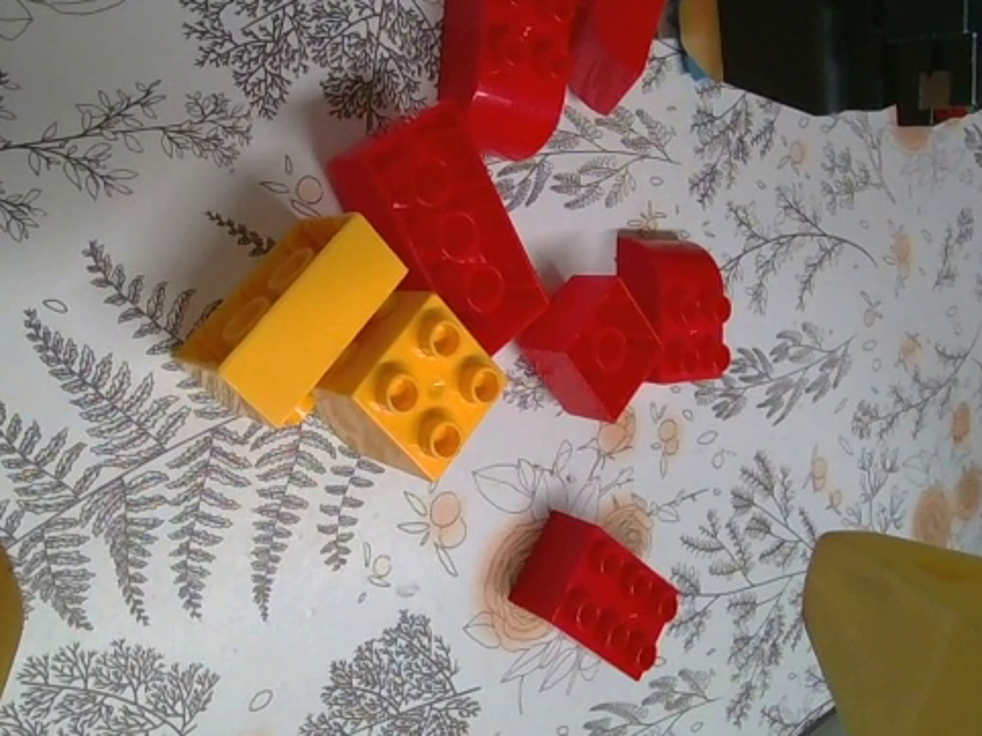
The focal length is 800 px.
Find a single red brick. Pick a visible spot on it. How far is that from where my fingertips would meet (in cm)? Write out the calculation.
Where the fingertips would meet: pixel (411, 573), depth: about 9.4 cm
Single red brick: pixel (593, 592), depth: about 23.6 cm
Ahead = object depth - fingertip depth = 23.6 - 9.4 = 14.2 cm
Right of the fingertips: about 5.7 cm
Down from the fingertips: about 5.8 cm
Distance = sqrt(ahead^2 + right^2 + down^2) = sqrt(14.2^2 + 5.7^2 + 5.8^2) = 16.4 cm
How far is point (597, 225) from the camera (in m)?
0.26
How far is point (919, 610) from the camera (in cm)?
7.5
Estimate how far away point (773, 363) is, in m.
0.32
